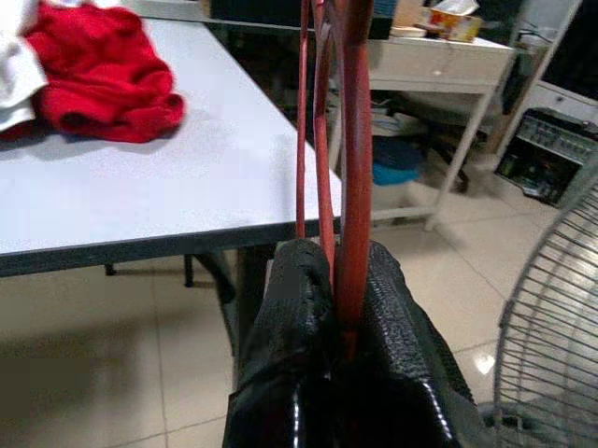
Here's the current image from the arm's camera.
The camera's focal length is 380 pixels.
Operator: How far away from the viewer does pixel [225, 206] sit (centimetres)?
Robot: 26.5 cm
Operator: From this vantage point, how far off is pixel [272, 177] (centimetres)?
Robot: 30.0 cm
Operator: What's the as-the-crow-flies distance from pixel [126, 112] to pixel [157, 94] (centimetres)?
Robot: 3.7 cm
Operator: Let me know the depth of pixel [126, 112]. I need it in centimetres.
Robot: 31.0 cm
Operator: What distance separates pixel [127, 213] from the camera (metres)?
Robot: 0.246 m
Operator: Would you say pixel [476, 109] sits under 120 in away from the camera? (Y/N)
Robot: Y
